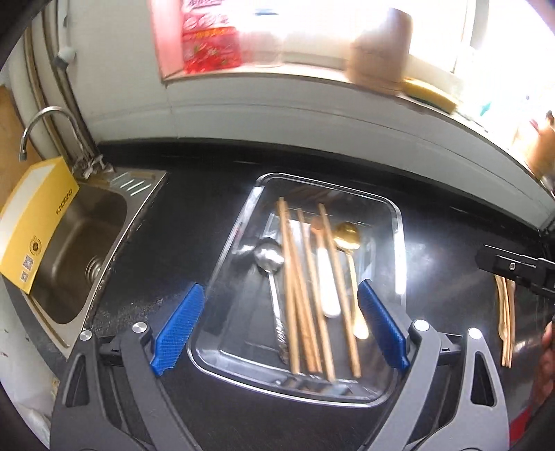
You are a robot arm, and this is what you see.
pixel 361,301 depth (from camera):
11 centimetres.
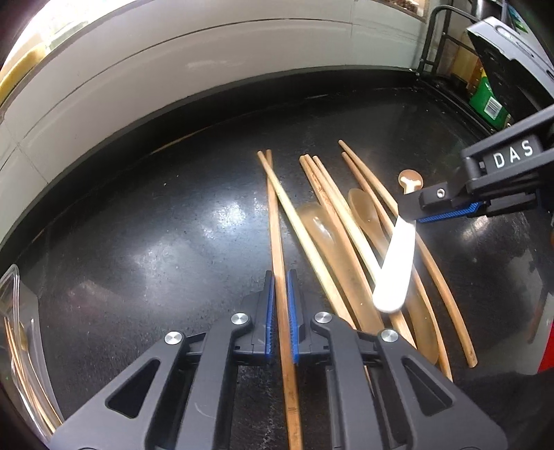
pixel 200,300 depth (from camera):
12 centimetres.
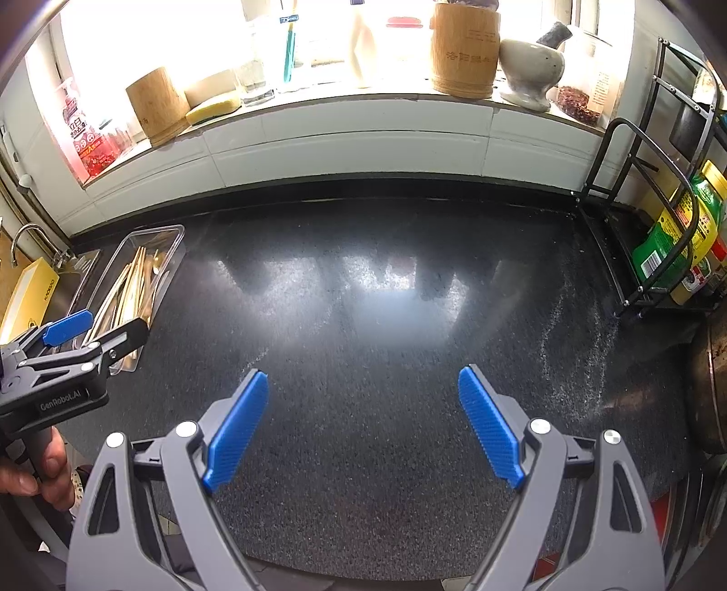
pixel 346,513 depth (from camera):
21 centimetres.
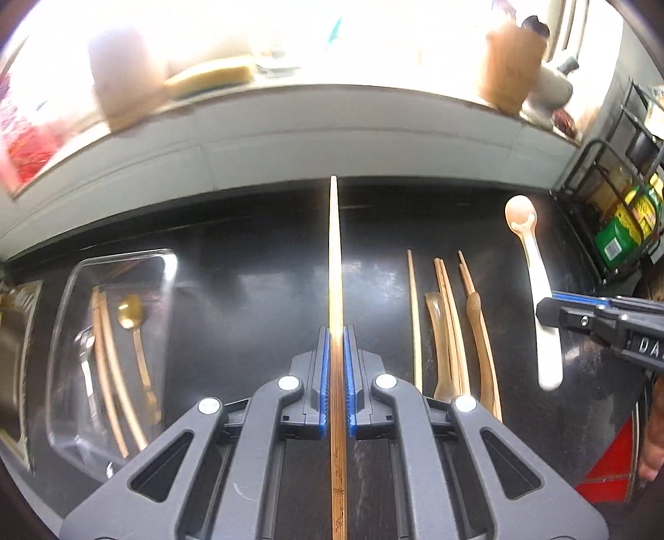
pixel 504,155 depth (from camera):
32 centimetres.
